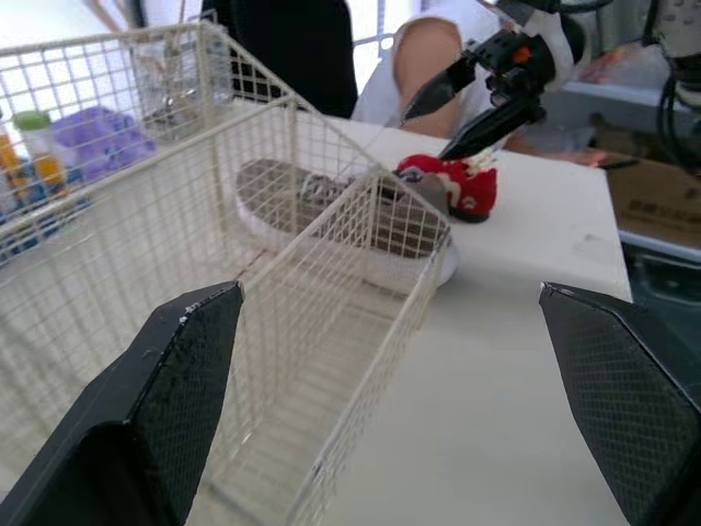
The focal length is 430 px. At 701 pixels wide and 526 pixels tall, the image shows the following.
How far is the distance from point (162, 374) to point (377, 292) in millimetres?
363

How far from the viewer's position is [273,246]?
17.18 inches

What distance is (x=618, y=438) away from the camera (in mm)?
72

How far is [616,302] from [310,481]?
130mm

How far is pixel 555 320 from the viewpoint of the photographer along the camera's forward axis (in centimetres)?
9.3

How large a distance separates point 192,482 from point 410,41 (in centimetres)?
94.1

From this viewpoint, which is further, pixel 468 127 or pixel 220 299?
pixel 468 127

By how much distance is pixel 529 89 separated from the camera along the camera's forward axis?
1.054ft

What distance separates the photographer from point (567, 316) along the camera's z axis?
0.087m

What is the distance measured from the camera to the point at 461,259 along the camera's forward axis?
47.9 centimetres

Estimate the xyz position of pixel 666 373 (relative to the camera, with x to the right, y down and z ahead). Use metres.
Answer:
(0.045, 0.016, 0.060)

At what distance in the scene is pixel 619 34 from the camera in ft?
1.086

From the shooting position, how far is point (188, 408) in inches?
2.77

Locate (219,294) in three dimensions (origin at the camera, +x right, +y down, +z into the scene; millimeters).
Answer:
(-26, 6, 85)

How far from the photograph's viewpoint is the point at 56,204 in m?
0.176

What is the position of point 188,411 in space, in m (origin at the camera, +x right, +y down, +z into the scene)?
(-0.027, 0.025, 0.070)

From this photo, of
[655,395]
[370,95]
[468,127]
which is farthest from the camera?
[370,95]

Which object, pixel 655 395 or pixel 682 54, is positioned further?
pixel 682 54

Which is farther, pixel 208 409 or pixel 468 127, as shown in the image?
pixel 468 127

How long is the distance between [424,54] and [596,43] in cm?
58.6

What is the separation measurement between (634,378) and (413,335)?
0.319 m

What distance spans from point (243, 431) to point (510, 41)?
1.144 ft

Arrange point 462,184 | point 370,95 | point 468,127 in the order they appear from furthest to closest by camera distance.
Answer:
point 370,95 > point 462,184 > point 468,127
